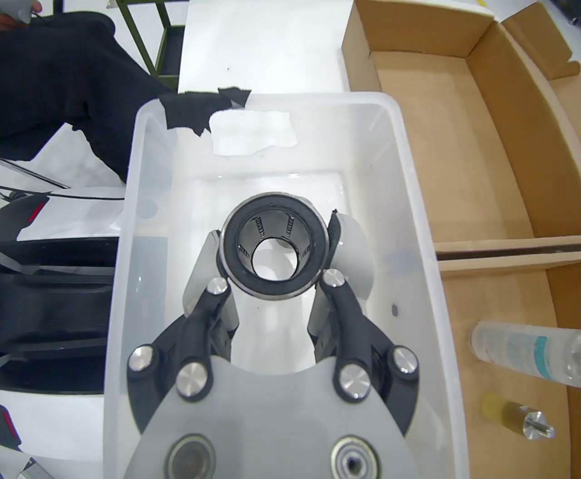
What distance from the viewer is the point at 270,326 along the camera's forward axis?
0.680 feet

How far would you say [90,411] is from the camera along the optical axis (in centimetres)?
35.6

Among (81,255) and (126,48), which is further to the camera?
(126,48)

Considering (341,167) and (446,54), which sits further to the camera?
(446,54)

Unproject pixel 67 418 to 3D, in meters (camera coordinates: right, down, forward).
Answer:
(-0.393, 0.348, 0.343)

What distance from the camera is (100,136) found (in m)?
0.441

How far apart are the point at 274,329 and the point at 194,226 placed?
5.27 inches

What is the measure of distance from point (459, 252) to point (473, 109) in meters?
0.255

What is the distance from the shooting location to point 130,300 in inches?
4.94

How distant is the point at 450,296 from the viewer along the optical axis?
0.700 feet

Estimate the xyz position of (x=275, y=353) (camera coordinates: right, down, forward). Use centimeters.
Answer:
(-0.8, 11.7, 20.1)

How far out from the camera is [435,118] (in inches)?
10.82

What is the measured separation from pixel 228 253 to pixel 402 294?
12.7 centimetres

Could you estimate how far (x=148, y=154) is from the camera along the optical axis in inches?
6.13

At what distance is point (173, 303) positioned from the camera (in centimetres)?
20.8

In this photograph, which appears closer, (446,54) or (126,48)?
(446,54)

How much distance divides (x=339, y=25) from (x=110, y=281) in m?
0.707
